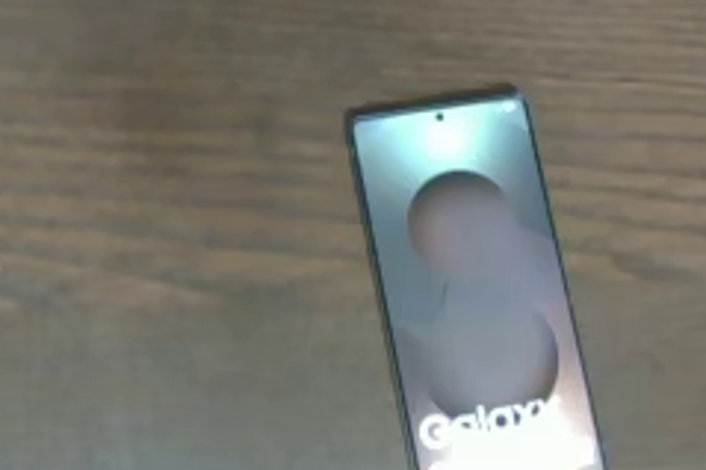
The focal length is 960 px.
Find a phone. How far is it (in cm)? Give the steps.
Pixel: (450, 178)
Endpoints: (385, 317), (564, 279)
Apparent span = √((564 - 385)² + (317 - 279)²) = 183 px
Real span ≈ 7.5 cm
Distance from the camera = focal length × real span / apparent span = 960 × 7.5 / 183 = 39.3 cm
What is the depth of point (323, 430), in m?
0.373
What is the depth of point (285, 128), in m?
0.392
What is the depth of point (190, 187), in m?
0.381
